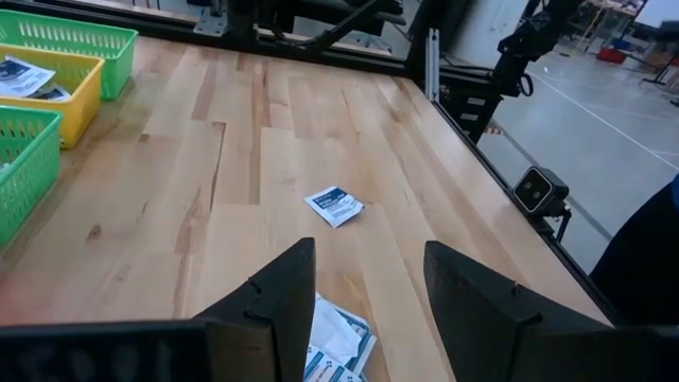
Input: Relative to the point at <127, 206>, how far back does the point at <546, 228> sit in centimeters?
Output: 11.4 cm.
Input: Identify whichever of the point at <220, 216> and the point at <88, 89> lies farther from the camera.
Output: The point at <88, 89>.
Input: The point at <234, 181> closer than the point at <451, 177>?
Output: Yes.
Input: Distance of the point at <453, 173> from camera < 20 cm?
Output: No.
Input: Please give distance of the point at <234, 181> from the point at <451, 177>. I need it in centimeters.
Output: 25.6 cm.
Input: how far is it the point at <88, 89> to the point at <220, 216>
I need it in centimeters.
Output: 22.1 cm.
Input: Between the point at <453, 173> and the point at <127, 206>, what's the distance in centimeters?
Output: 35.3 cm.
